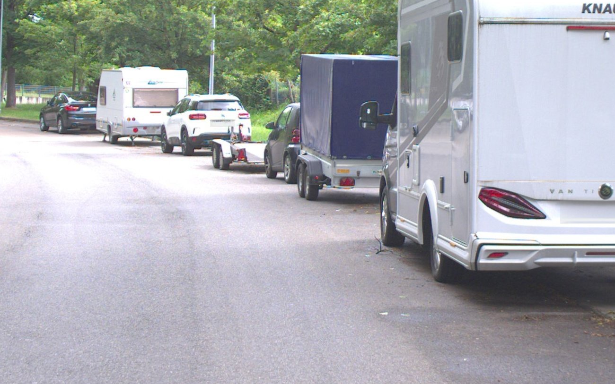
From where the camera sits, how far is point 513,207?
12.8 meters

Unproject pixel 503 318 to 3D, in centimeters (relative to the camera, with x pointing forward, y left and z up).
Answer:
(1240, -150, -96)

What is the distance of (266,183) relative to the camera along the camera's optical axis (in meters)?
30.1

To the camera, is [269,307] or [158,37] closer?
[269,307]

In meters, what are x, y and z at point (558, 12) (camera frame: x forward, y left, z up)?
(12.75, -1.98, 1.41)

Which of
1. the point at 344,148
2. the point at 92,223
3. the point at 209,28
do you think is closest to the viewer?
the point at 92,223

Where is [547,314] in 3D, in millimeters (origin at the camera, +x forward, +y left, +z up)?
(12739, -1879, -960)

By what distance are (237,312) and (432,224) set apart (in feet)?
11.3

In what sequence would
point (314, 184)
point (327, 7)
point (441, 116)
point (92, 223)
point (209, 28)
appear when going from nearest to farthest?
point (441, 116), point (92, 223), point (314, 184), point (327, 7), point (209, 28)

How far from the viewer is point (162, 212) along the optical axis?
23178mm

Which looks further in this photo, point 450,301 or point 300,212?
point 300,212

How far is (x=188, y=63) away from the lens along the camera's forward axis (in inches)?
2444

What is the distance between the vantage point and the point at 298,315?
40.4ft

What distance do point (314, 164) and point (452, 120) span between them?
41.6ft

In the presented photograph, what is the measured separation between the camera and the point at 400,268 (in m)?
16.1

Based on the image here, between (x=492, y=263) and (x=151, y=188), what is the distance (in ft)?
54.3

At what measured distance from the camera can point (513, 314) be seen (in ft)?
41.8

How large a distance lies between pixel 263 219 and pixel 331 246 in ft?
12.5

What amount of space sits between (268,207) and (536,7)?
38.4 feet

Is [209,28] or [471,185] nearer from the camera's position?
[471,185]

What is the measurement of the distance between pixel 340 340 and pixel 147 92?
41.2 meters

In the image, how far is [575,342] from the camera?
11.3 metres

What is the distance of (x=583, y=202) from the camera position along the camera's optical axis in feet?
42.0
